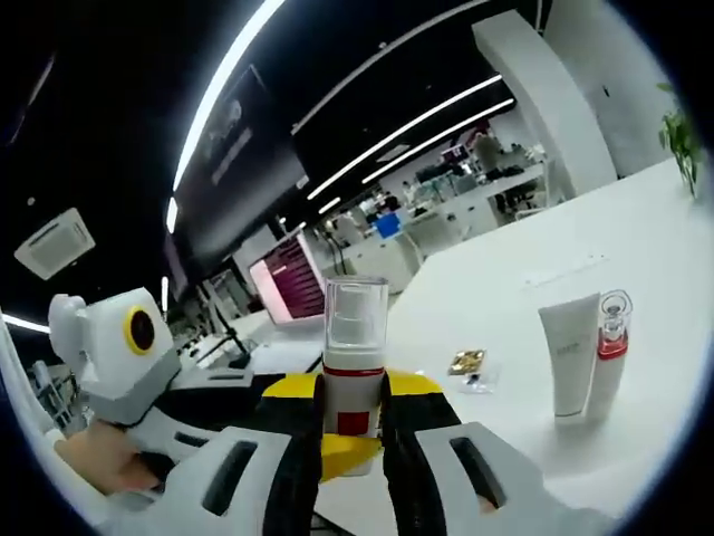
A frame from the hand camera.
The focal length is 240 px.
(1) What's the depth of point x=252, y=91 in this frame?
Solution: around 376 millimetres
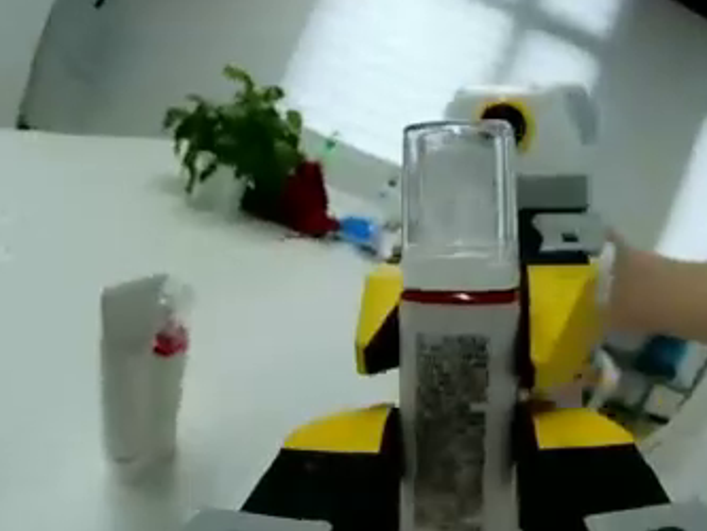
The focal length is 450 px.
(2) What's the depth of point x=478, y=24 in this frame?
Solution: around 2215 millimetres
